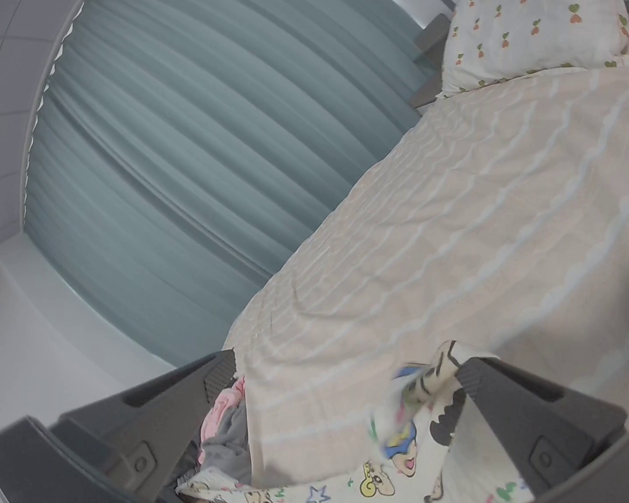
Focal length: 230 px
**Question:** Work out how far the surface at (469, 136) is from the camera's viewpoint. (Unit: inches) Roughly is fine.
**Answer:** 15 in

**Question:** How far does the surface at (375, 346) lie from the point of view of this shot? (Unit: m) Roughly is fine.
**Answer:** 0.29 m

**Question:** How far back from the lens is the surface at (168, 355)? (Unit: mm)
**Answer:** 1961 mm

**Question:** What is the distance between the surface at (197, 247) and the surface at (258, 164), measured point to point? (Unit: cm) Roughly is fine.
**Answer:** 69 cm

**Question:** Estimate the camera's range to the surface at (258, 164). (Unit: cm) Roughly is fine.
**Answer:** 119 cm

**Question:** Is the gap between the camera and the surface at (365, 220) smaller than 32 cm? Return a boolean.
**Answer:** false

